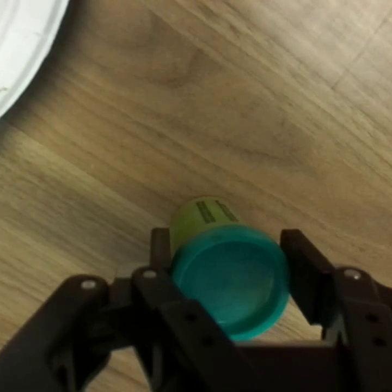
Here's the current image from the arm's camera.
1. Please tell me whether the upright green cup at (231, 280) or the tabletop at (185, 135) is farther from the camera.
the tabletop
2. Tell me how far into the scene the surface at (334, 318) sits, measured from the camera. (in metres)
~0.113 metres
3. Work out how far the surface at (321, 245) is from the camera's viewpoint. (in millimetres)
~217 millimetres
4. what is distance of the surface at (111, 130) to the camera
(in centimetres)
~18.2 centimetres
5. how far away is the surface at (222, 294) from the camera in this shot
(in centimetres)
~15.9 centimetres
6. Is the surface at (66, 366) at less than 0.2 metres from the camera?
yes
